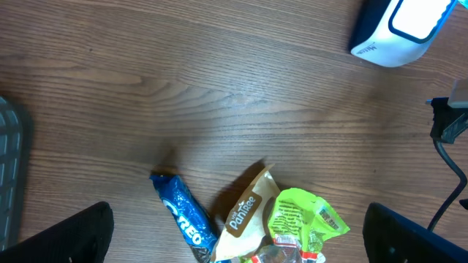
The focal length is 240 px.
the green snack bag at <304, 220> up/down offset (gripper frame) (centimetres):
17 down
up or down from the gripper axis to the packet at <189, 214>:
down
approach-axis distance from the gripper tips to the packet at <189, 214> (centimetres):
17
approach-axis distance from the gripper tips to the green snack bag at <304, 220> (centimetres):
16
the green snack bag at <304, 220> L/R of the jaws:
right
